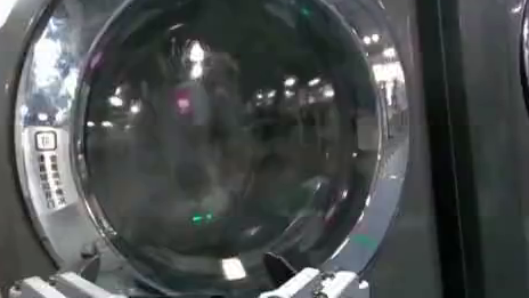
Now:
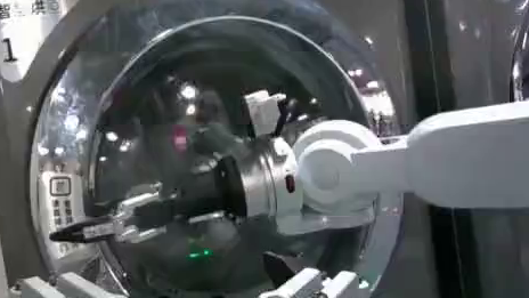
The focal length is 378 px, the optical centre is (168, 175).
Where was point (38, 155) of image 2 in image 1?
[22, 111]
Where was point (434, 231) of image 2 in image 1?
[436, 194]
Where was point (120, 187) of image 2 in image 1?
[110, 148]
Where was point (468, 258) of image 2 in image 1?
[469, 222]
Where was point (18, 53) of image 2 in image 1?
out of view
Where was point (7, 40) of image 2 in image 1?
out of view
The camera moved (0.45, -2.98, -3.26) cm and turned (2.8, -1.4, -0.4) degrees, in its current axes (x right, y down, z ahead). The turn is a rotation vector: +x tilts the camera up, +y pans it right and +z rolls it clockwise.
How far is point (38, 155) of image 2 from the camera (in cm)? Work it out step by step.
Same point in image 1: (22, 111)
Lens distortion: small
Without the rotation = (22, 111) rotated by (-2.8, 1.4, 0.4) degrees = (34, 129)
Disparity in y = 129 - 155 = -26 px
Pixels from centre = 129 - 175 = -46 px
Depth = (focal length * move down - pixels from centre * move ahead) / disparity = (378 * (-2.98) - (-46) * (-3.26)) / (-26) = (-1126.44 - 149.96) / (-26) = -1276.4 / (-26) = 49.1 cm
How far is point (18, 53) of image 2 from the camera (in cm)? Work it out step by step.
Same point in image 1: out of view, so can't triangulate
Depth by eye: about 49.9 cm
